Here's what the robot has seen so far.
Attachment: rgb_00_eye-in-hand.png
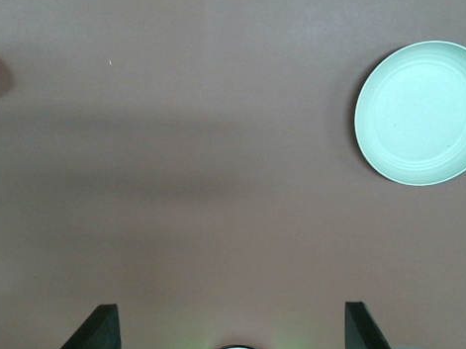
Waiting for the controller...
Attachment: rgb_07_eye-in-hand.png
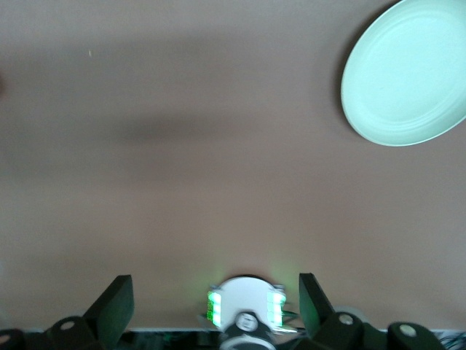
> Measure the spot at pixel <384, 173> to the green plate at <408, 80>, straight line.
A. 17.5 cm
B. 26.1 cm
A. 17.5 cm
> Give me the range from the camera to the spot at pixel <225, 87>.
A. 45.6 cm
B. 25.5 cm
A. 45.6 cm
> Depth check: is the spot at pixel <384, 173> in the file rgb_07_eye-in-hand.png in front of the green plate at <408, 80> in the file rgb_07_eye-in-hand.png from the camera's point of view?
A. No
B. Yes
A. No
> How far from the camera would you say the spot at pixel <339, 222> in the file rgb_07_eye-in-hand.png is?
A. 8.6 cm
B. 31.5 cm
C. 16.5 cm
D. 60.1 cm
D. 60.1 cm
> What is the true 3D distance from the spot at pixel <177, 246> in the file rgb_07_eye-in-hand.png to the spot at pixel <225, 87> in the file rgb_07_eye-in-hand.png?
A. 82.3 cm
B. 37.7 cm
B. 37.7 cm
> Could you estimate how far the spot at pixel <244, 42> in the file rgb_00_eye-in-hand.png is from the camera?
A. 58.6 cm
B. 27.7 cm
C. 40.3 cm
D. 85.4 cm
A. 58.6 cm
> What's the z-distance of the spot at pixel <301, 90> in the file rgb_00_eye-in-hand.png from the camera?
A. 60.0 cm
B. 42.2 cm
A. 60.0 cm
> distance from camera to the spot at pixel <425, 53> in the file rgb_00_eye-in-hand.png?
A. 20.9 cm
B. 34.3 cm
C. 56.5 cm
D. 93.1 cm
C. 56.5 cm
